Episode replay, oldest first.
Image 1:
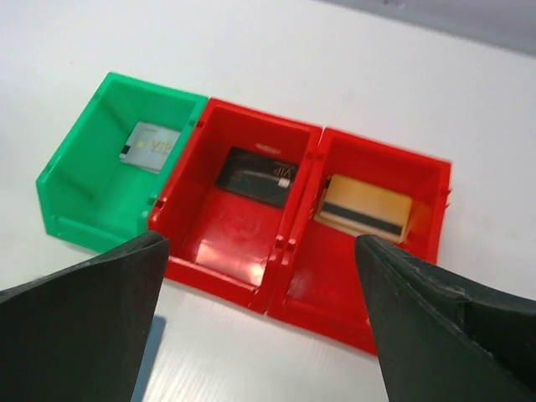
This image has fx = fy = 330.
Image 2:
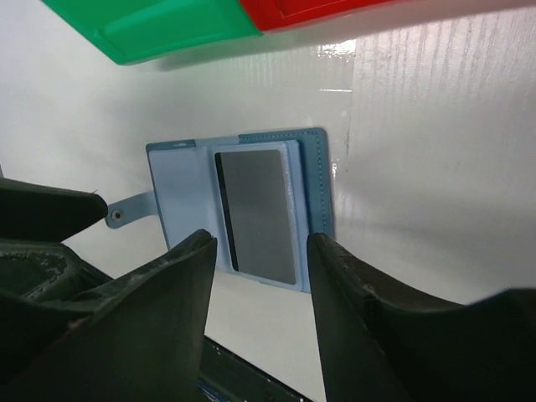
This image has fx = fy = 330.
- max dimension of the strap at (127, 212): 4.1 cm.
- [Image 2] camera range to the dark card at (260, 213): 21.0 cm.
